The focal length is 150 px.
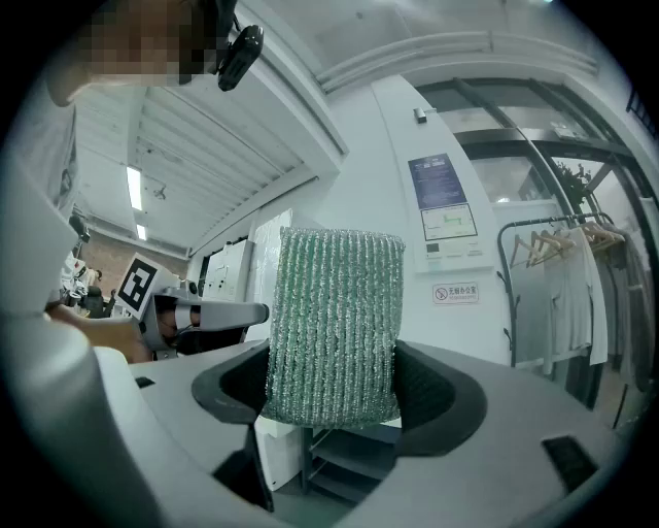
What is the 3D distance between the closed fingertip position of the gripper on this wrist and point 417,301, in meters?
0.858

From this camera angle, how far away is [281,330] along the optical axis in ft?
0.306

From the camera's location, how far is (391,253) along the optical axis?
4.15 inches

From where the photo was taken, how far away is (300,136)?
1.037 meters

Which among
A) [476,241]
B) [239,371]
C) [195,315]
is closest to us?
[239,371]

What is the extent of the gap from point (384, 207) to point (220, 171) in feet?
6.747

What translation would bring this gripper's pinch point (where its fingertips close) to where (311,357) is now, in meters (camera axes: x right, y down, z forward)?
(-0.006, 0.007, -0.017)

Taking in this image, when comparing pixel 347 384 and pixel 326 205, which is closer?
pixel 347 384

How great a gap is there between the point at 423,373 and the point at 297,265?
0.325 ft

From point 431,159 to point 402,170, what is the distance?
24.3 centimetres

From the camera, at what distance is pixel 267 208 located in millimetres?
1924

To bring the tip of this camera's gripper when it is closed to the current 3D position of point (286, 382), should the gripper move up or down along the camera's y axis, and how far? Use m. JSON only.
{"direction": "down", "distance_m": 0.023}

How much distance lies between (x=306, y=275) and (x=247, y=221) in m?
2.560

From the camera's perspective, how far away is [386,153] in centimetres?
115.9

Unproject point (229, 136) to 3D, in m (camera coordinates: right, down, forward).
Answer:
(-1.068, -1.325, 1.175)

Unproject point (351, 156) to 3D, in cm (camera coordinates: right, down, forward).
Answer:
(20.2, -107.9, 137.4)

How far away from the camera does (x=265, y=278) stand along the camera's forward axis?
0.867m

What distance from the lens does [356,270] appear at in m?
0.103

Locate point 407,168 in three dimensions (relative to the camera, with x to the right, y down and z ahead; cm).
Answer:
(56.6, -71.2, 99.1)

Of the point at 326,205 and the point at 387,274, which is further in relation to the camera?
the point at 326,205

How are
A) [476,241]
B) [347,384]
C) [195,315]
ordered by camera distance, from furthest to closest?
[476,241] > [195,315] > [347,384]

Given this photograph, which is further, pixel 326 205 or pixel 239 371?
pixel 326 205

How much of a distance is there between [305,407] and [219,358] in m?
0.060

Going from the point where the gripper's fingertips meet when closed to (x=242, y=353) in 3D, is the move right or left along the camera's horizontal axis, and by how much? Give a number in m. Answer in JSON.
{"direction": "left", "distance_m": 0.045}

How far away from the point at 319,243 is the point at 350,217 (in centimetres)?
113.7

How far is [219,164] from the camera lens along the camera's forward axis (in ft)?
4.887

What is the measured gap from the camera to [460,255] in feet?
2.255
